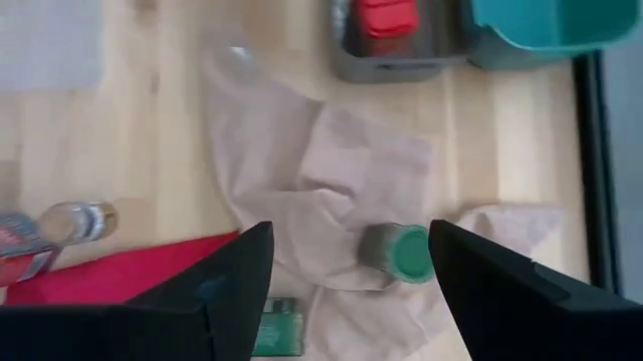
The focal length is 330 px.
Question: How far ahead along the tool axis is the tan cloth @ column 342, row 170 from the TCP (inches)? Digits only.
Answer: 9.1

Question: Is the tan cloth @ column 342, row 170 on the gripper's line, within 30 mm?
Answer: No

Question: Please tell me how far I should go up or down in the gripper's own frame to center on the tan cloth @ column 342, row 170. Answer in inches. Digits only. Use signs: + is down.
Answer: 2.2

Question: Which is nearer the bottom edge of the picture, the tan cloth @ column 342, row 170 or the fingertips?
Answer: The fingertips

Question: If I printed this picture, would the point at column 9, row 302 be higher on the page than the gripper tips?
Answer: No

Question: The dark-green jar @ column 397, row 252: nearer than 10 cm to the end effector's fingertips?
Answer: No

